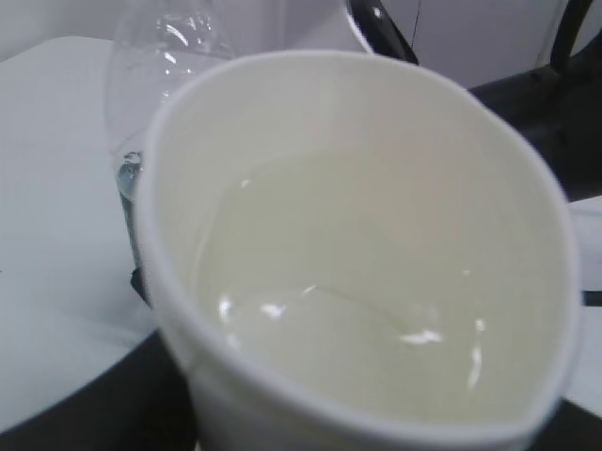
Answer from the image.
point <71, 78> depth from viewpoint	45.2 centimeters
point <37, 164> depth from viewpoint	33.0 centimeters
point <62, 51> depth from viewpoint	51.0 centimeters
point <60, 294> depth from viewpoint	23.7 centimeters
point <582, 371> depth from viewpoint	21.4 centimeters
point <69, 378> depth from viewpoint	20.0 centimeters
